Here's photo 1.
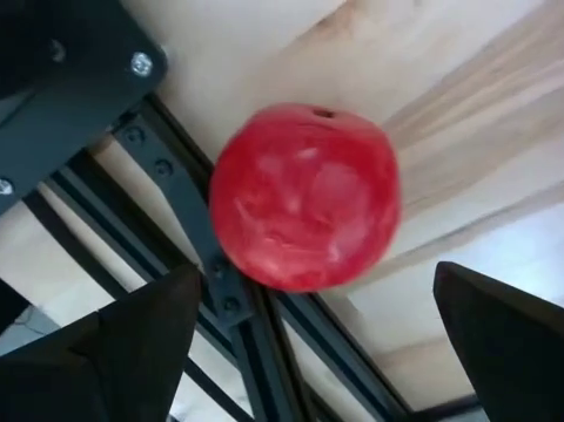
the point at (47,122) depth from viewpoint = 172mm.
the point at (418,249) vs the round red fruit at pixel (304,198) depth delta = 73mm.
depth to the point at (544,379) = 66mm.
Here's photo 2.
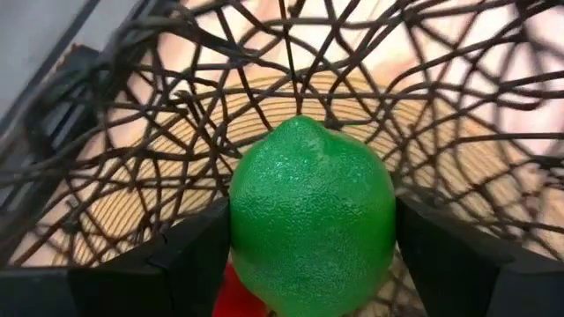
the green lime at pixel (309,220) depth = 86mm.
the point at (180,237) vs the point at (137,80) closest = The point at (180,237).
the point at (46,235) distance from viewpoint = 140mm.
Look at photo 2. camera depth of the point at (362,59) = 150mm.
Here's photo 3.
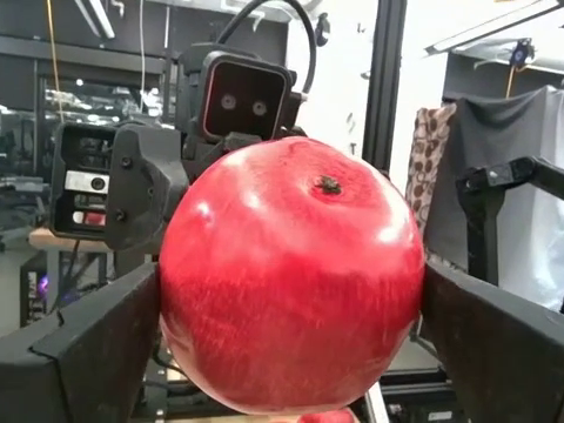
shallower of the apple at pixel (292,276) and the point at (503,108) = The apple at pixel (292,276).
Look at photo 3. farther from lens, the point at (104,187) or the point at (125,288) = The point at (104,187).
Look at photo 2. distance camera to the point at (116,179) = 152mm.
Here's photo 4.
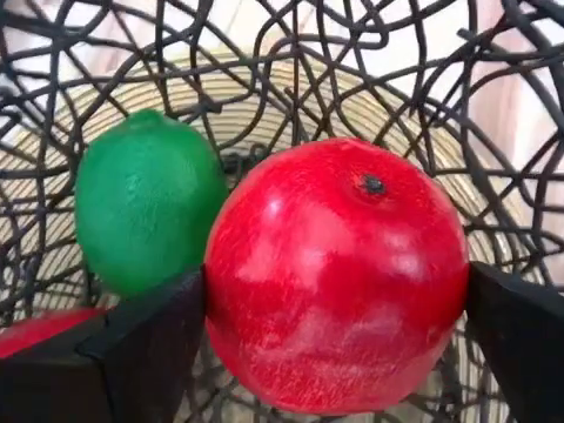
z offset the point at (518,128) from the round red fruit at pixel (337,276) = 125mm.
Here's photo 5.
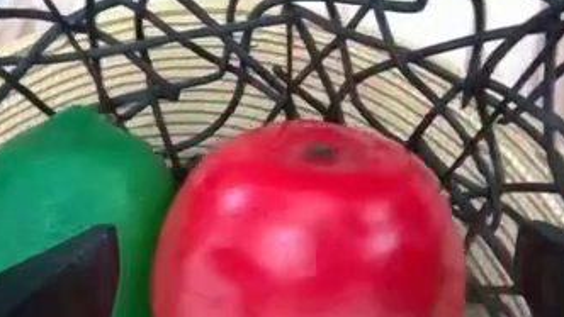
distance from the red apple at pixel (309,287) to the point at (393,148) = 44mm.
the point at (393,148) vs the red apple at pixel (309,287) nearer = The red apple at pixel (309,287).
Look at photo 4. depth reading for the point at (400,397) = 100mm.
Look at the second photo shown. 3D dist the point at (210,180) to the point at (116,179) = 54mm.
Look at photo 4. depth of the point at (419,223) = 94mm.
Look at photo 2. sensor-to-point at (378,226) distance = 90mm.
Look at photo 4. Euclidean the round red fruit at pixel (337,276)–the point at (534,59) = 101mm.
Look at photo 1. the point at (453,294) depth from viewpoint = 95mm.
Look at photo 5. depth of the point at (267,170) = 129mm.
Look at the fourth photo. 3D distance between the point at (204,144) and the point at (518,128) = 176mm.
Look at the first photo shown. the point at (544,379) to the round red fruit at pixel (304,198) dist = 94mm.
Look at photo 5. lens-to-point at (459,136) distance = 179mm.
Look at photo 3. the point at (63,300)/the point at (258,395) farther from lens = The point at (63,300).
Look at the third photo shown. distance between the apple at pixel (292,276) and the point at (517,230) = 2448mm.
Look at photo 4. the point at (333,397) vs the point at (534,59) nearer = The point at (333,397).
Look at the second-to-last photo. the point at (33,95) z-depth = 178mm.
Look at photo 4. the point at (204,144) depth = 168mm.
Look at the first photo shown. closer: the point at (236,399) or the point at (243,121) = The point at (243,121).
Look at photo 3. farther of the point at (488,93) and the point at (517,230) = The point at (488,93).
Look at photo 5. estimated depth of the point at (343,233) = 119mm.
